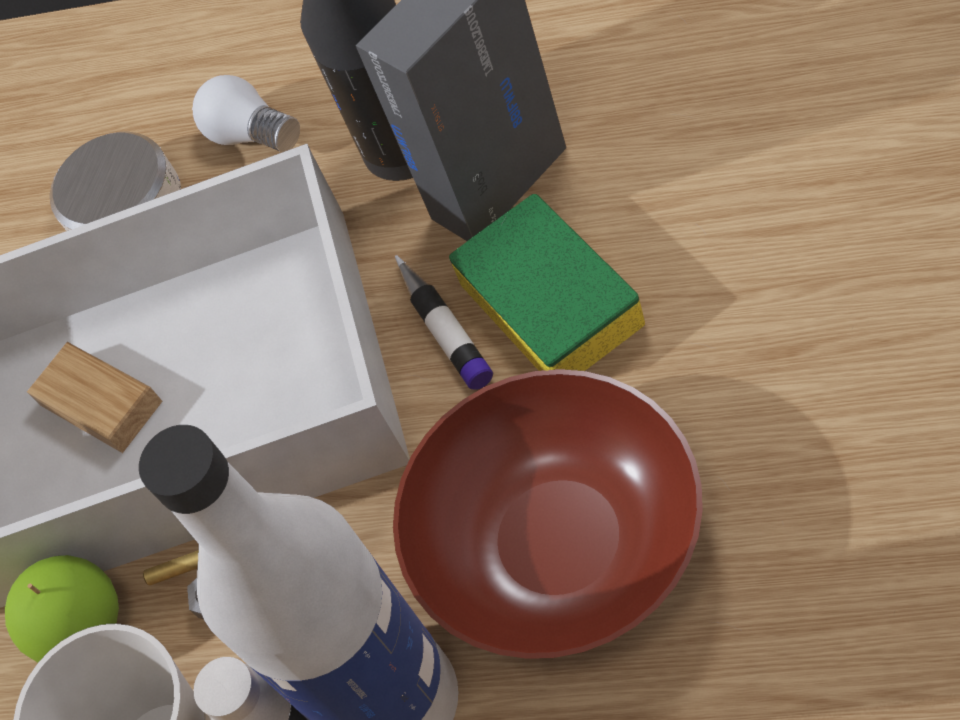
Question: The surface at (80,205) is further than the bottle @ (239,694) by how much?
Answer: Around 273 mm

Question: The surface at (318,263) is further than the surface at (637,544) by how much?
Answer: Around 151 mm

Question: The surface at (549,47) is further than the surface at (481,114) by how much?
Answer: Around 141 mm

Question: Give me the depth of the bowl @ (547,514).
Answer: Around 846 mm

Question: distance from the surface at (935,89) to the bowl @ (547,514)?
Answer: Around 371 mm

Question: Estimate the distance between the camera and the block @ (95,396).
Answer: Around 933 mm

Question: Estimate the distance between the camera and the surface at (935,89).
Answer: Around 937 mm

